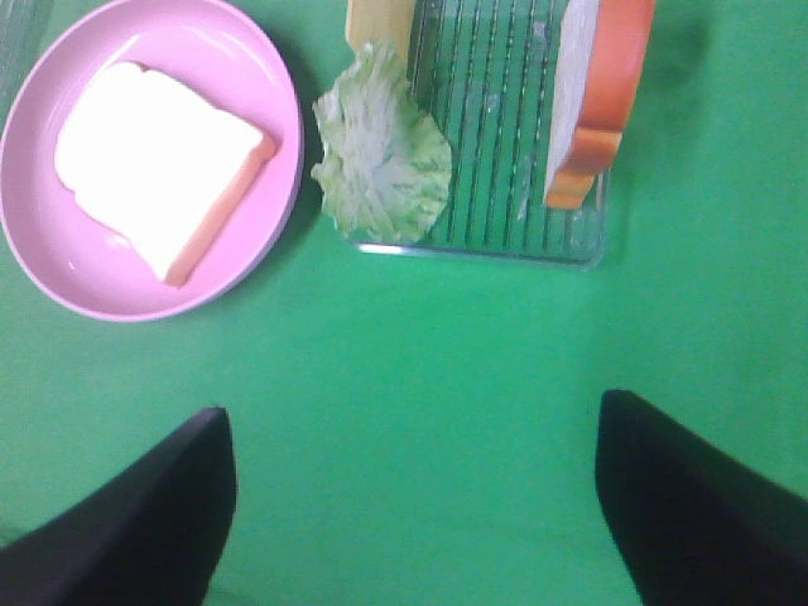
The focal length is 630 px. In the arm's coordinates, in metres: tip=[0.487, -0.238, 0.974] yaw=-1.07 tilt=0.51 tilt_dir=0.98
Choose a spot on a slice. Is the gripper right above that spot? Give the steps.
Slice: at (155, 163)
Spot straight below the gripper: (500, 372)
Gap right in the image ~ -0.204 m
Gap up in the image ~ 0.123 m
Image right, in the arm's axes = (cos(yaw), sin(yaw)) = (cos(-1.07), sin(-1.07)) = (0.480, -0.877)
Image up, in the arm's axes = (-sin(yaw), cos(yaw)) = (0.877, 0.480)
Move = gap right * image right + gap up * image up = -0.204 * (0.480, -0.877) + 0.123 * (0.877, 0.480) = (0.010, 0.238) m
Target = tip + move = (0.487, -0.238) + (0.010, 0.238) = (0.497, 0.000) m
Length of the move = sqrt(0.010**2 + 0.238**2) = 0.238 m
Lined up (within 0.02 m)? 0.238 >= 0.02, so no
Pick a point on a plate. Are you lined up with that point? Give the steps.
Plate: at (203, 43)
Spot straight below the gripper: (500, 372)
Gap right in the image ~ -0.191 m
Gap up in the image ~ 0.209 m
Image right, in the arm's axes = (cos(yaw), sin(yaw)) = (cos(-1.07), sin(-1.07)) = (0.480, -0.877)
Image up, in the arm's axes = (-sin(yaw), cos(yaw)) = (0.877, 0.480)
Move = gap right * image right + gap up * image up = -0.191 * (0.480, -0.877) + 0.209 * (0.877, 0.480) = (0.092, 0.268) m
Target = tip + move = (0.487, -0.238) + (0.092, 0.268) = (0.579, 0.030) m
Length of the move = sqrt(0.092**2 + 0.268**2) = 0.283 m
Lined up (within 0.02 m)? 0.283 >= 0.02, so no
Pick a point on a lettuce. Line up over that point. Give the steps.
Lettuce: at (383, 176)
Spot straight below the gripper: (500, 372)
Gap right in the image ~ -0.063 m
Gap up in the image ~ 0.108 m
Image right, in the arm's axes = (cos(yaw), sin(yaw)) = (cos(-1.07), sin(-1.07)) = (0.480, -0.877)
Image up, in the arm's axes = (-sin(yaw), cos(yaw)) = (0.877, 0.480)
Move = gap right * image right + gap up * image up = -0.063 * (0.480, -0.877) + 0.108 * (0.877, 0.480) = (0.064, 0.107) m
Target = tip + move = (0.487, -0.238) + (0.064, 0.107) = (0.551, -0.131) m
Length of the move = sqrt(0.064**2 + 0.107**2) = 0.125 m
Already lined up (within 0.02 m)? 0.125 >= 0.02, so no
